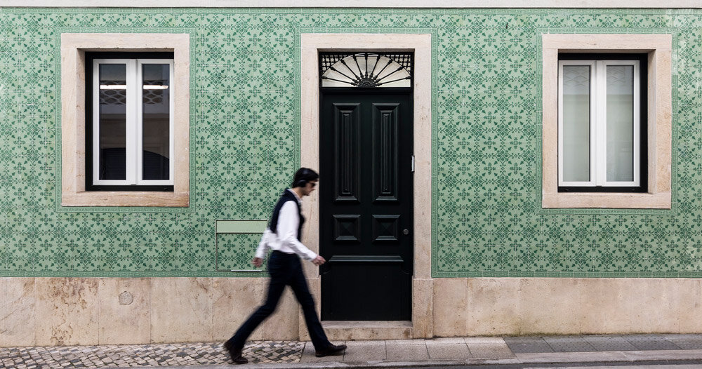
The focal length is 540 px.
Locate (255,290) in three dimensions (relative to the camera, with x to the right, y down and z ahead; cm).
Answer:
(-107, 120, 612)

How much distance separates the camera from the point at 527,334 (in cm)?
614

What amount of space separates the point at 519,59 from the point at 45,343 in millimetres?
6234

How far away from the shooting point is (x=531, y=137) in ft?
20.1

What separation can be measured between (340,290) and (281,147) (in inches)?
70.9

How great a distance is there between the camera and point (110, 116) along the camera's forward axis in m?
6.40

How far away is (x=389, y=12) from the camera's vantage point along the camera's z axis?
6.11m

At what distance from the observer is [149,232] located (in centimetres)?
613

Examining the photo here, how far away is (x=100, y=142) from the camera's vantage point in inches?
252

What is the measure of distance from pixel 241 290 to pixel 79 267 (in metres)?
1.85

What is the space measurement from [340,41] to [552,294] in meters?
3.72

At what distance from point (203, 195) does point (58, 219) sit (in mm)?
1665

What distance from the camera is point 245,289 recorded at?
6.12m

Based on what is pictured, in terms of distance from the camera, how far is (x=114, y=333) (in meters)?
6.13

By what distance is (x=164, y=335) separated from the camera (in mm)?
6121

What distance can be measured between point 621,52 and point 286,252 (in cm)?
447

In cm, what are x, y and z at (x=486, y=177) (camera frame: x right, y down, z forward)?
(154, -8, 613)

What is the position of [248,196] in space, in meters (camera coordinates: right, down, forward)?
(-1.16, 0.14, 6.12)
